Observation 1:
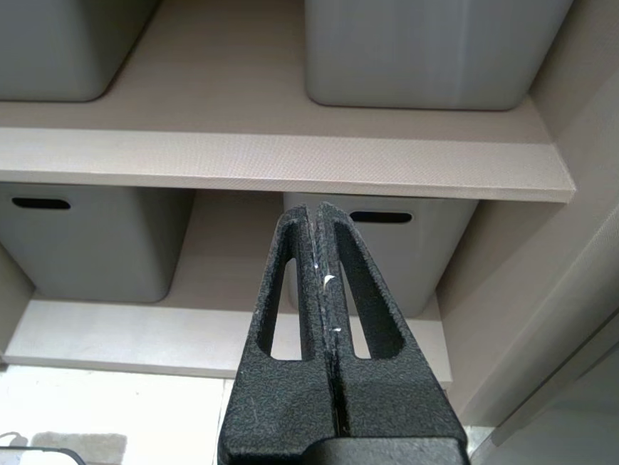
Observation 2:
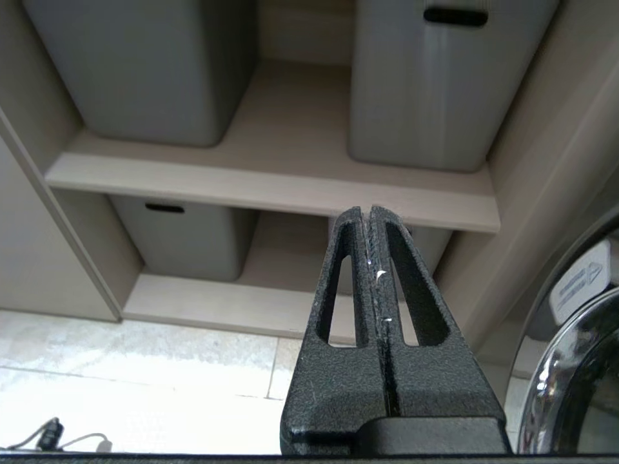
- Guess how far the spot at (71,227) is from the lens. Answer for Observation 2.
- 734 mm or so.
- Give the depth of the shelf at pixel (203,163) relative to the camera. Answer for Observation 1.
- About 429 mm from the camera.
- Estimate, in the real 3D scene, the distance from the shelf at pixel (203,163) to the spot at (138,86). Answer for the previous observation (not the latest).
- Close to 158 mm.
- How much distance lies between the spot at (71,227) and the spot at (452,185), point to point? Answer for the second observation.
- Roughly 650 mm in a straight line.
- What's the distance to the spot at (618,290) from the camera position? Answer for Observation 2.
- Somewhere near 351 mm.
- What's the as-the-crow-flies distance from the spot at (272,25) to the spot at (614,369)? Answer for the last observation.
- About 839 mm.
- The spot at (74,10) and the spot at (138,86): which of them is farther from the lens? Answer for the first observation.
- The spot at (138,86).
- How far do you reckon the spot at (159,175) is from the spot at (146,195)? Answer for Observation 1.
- Just about 226 mm.
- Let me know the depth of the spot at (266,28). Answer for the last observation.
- Close to 884 mm.
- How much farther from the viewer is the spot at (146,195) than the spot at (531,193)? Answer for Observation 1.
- By about 190 mm.
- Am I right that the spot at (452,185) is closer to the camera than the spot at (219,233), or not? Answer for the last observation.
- yes
